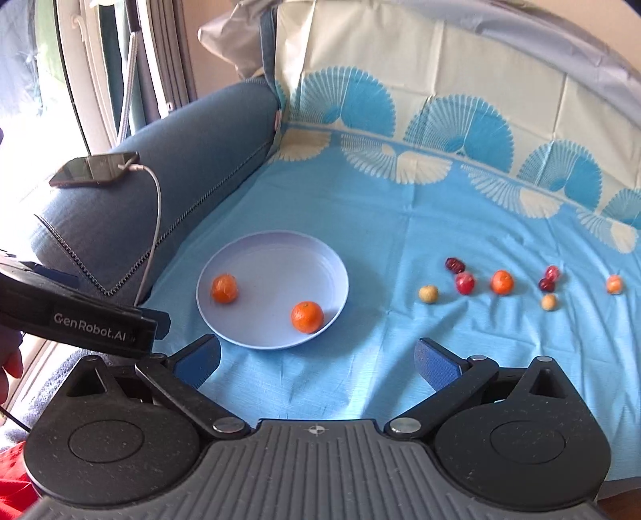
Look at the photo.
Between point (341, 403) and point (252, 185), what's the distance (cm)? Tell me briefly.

roughly 44.9 cm

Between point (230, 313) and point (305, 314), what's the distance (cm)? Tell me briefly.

roughly 10.1 cm

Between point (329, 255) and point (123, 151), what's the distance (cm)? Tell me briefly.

roughly 37.7 cm

